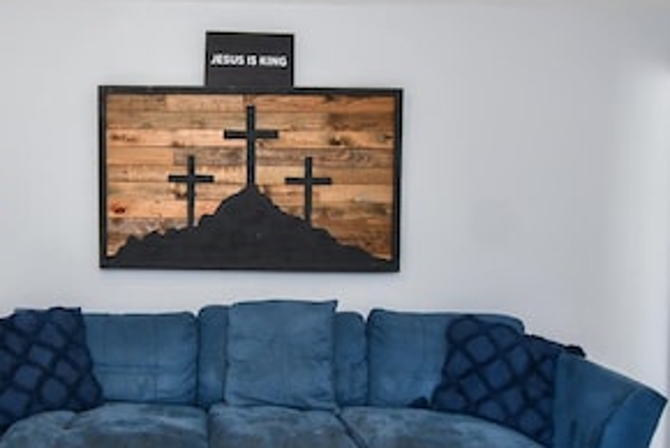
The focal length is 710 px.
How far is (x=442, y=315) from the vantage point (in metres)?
3.43

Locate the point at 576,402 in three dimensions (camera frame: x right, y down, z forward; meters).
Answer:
(0.91, 0.69, 2.94)

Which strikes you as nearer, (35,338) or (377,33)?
(35,338)

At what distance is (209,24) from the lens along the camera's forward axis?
346 cm

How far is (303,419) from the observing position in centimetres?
294

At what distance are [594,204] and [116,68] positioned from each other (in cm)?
253

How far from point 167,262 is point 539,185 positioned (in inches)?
76.0

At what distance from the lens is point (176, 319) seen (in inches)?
127

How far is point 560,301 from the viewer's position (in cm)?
385

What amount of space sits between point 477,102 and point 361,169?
0.69 metres

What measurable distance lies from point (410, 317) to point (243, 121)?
4.06ft

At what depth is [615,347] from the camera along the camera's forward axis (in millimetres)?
3915

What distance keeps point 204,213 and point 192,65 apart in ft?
2.45

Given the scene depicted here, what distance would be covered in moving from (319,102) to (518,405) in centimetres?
164

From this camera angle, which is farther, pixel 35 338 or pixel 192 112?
pixel 192 112

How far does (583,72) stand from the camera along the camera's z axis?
380 cm

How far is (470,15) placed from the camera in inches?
146

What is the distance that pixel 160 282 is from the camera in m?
3.53

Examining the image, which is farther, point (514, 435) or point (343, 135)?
point (343, 135)

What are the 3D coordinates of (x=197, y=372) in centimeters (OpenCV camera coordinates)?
(-64, 68, 321)

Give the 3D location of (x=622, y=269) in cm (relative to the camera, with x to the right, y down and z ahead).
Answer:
(144, 22, 389)
